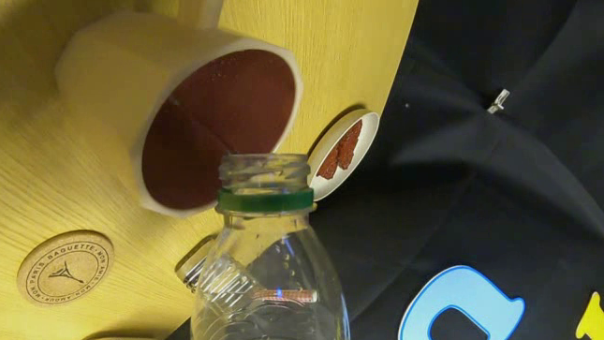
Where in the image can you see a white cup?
(178,119)

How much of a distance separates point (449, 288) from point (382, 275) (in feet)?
0.565

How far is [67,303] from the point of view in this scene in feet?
0.668

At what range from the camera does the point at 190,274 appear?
340 mm

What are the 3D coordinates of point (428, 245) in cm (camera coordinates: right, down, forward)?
(30.4, 19.2, 66.5)

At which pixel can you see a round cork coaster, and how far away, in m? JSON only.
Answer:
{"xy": [65, 267], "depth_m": 0.187}

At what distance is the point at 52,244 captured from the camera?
6.61 inches

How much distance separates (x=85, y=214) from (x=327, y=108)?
13.48 inches

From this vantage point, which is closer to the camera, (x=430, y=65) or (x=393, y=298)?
(x=393, y=298)

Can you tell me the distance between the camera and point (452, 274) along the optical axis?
0.619 metres

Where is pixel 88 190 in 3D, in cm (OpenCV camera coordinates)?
(-15.7, 1.0, 18.8)

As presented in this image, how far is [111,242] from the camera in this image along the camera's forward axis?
23.1 cm

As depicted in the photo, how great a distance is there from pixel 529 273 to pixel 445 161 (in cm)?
43.3

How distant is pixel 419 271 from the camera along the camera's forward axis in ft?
2.054

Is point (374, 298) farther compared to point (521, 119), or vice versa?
point (521, 119)

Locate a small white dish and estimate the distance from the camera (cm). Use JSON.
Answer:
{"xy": [344, 150], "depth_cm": 54.7}

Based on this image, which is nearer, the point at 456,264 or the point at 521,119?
the point at 456,264

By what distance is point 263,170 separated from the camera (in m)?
0.093

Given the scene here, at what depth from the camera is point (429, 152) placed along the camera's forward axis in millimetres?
833

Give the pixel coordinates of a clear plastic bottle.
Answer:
[269,320]

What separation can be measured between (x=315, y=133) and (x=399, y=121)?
523 mm
